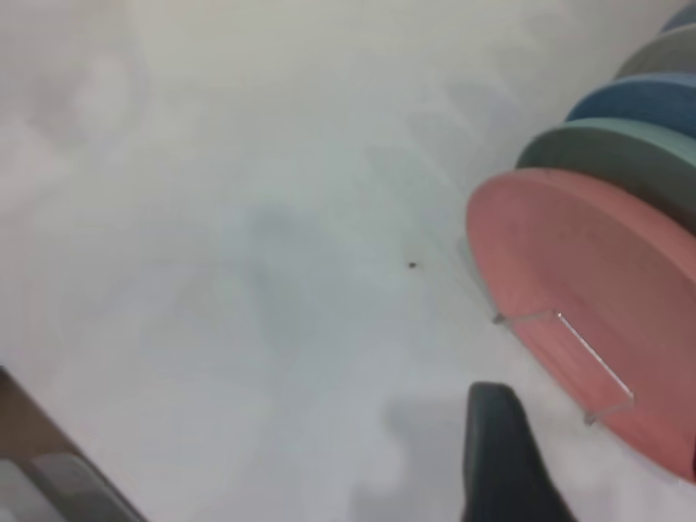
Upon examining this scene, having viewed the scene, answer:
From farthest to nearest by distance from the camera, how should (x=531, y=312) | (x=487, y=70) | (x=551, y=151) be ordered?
(x=487, y=70)
(x=531, y=312)
(x=551, y=151)

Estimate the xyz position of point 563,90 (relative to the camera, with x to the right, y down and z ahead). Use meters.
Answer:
(0.158, -0.126, 0.476)

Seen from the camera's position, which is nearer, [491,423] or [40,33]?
[491,423]

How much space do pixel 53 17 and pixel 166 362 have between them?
28.5 cm

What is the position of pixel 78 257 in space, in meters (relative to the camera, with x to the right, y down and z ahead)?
(-0.187, -0.007, 0.473)

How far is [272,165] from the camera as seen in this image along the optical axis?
478mm

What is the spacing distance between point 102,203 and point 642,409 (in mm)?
379

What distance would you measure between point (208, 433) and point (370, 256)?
0.529 feet

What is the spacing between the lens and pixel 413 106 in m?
0.480

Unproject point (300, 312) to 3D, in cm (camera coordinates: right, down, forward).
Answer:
(-2.8, 3.2, 45.3)

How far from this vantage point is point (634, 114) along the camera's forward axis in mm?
293

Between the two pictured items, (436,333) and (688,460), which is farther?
(436,333)

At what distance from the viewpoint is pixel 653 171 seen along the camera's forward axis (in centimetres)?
26.7

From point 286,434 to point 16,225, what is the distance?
247 millimetres

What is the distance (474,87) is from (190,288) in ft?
0.815

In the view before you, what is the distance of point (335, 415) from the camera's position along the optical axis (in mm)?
437

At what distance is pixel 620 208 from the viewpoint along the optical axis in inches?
10.27

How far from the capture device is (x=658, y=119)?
11.09 inches

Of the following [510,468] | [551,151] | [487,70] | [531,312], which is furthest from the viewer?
[487,70]

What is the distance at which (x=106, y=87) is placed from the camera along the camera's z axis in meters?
0.500

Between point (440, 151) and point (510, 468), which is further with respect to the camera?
point (440, 151)

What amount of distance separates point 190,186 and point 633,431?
331 millimetres

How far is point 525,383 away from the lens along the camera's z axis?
433 mm
